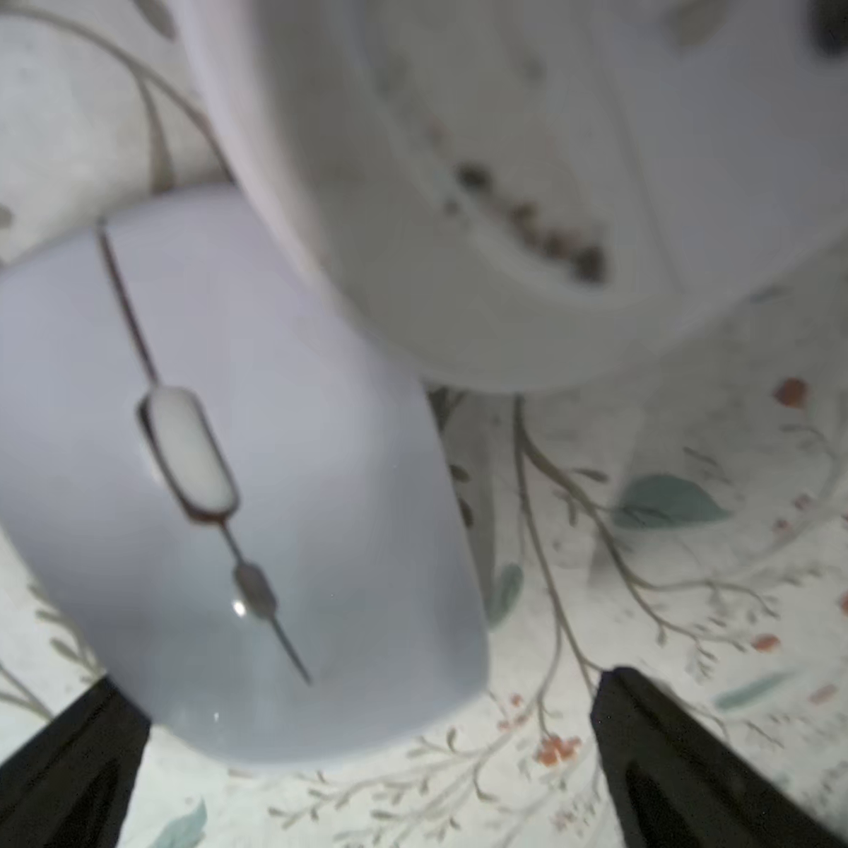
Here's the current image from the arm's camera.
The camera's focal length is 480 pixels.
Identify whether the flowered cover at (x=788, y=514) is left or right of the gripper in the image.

right

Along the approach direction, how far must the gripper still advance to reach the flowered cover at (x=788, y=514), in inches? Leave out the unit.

1.0

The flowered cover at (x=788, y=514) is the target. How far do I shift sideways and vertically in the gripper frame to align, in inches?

right 3.8, then up 0.8

